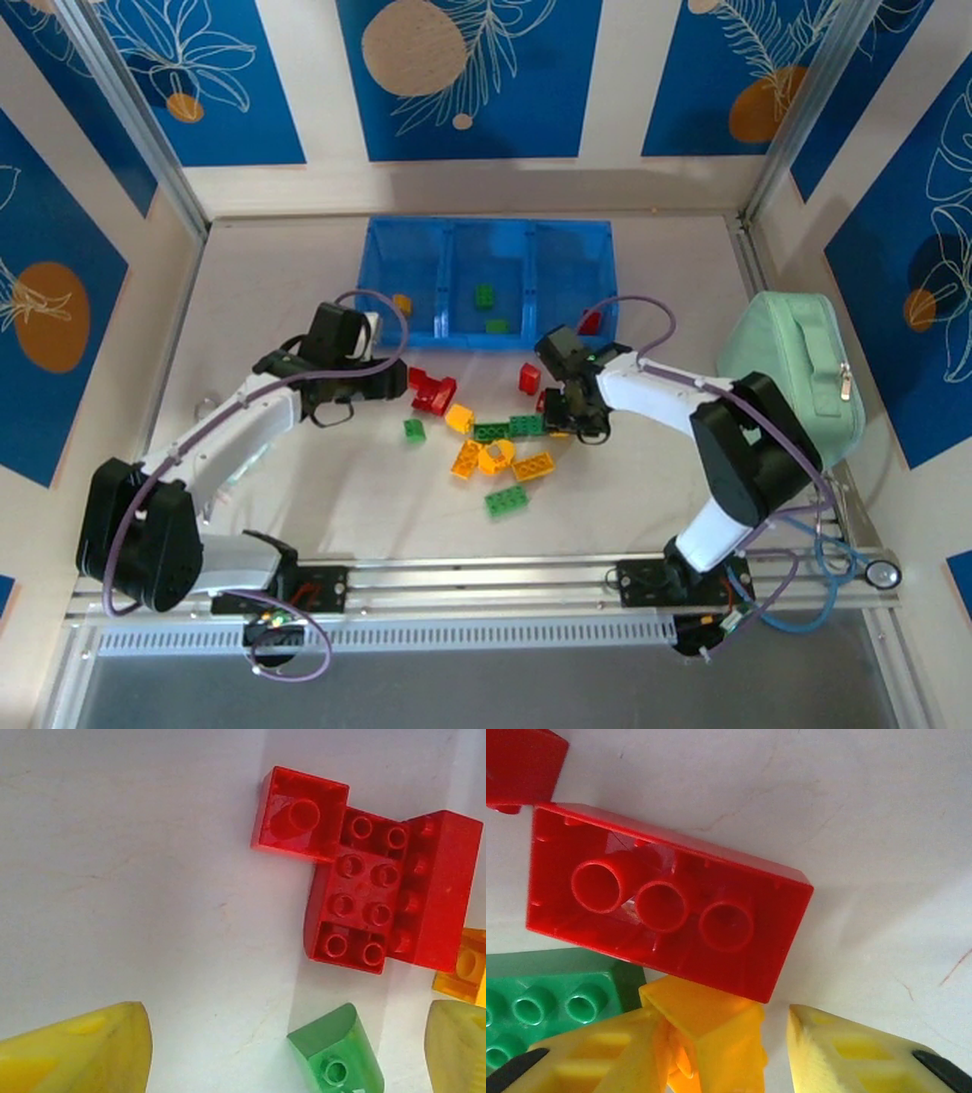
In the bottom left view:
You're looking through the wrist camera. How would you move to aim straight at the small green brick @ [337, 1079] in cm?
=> right by 1.9, then down by 7.7
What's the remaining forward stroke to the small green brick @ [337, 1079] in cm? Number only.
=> 4.8
